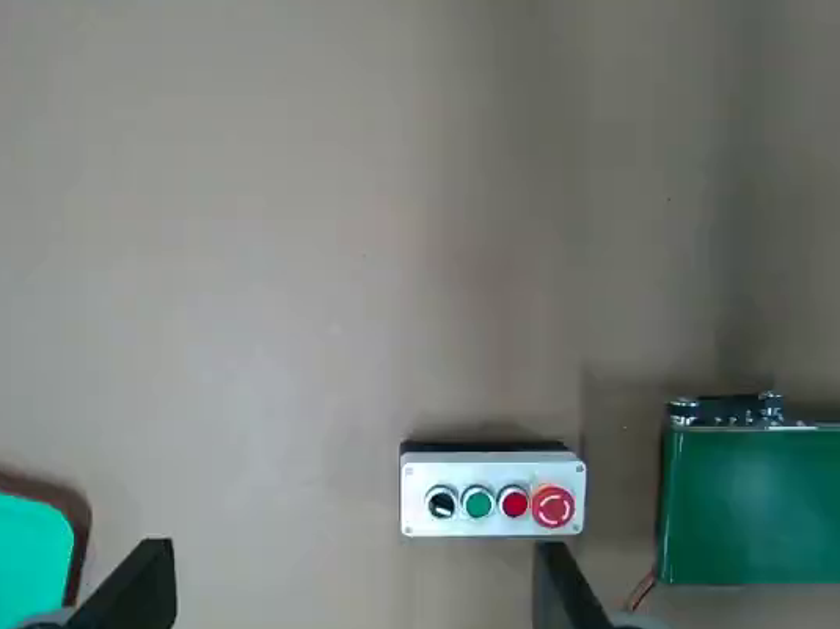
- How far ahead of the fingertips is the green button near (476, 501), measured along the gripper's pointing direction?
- approx. 0.383 metres
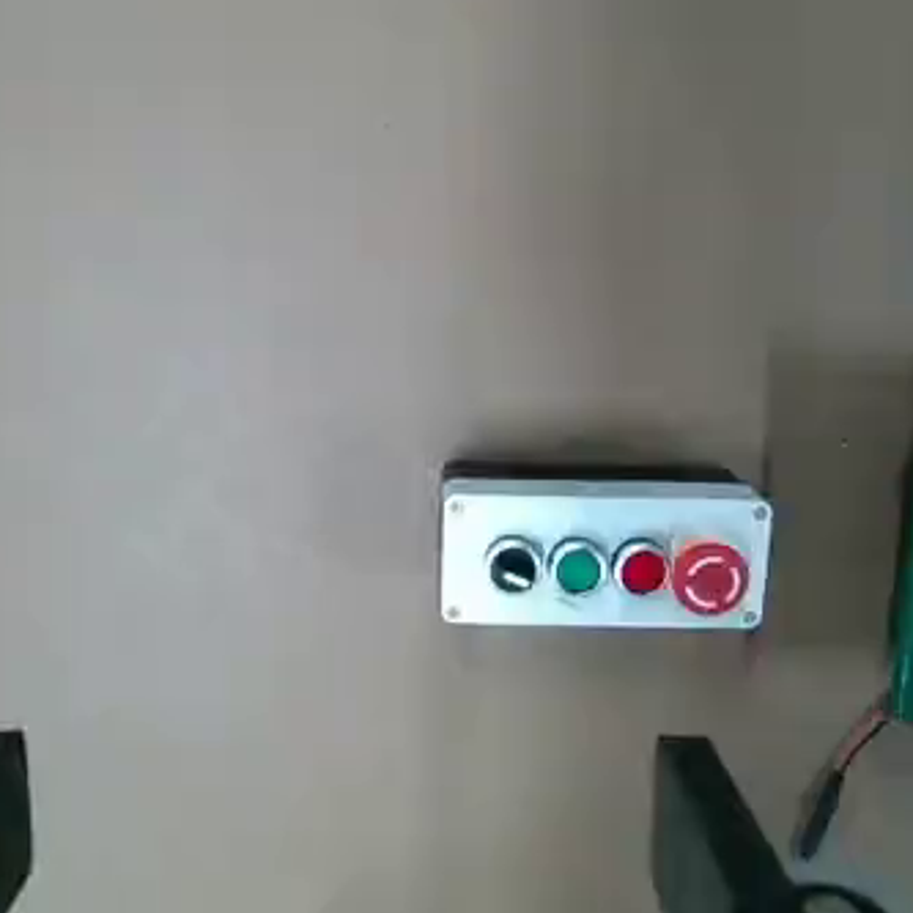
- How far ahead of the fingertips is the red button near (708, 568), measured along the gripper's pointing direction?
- approx. 0.379 metres
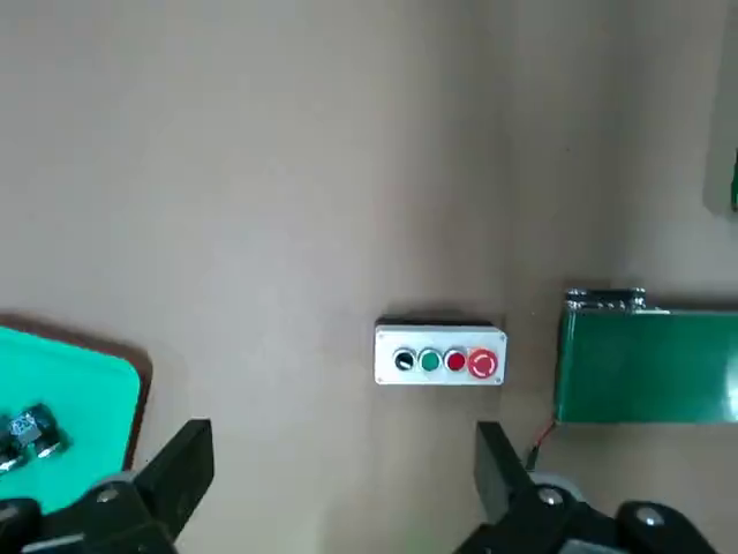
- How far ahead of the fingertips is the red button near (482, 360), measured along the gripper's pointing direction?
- approx. 0.403 metres
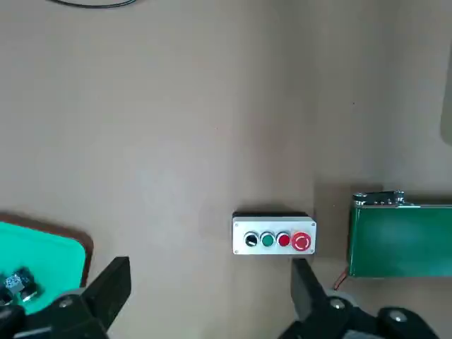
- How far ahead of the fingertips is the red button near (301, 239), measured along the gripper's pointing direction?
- approx. 0.379 metres
